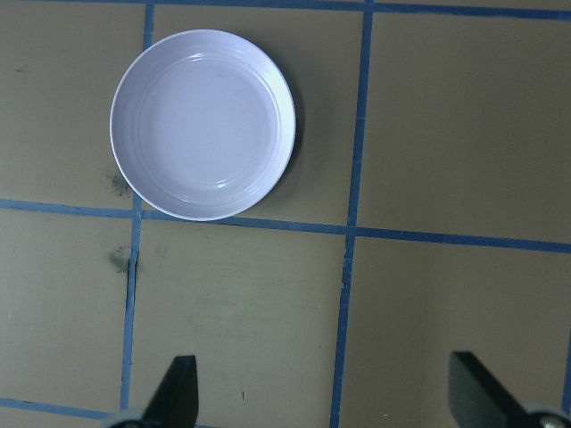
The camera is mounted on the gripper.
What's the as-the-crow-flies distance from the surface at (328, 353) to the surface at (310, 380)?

3.7 cm

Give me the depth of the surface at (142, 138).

45.4 cm

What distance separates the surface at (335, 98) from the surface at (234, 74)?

11.2 cm

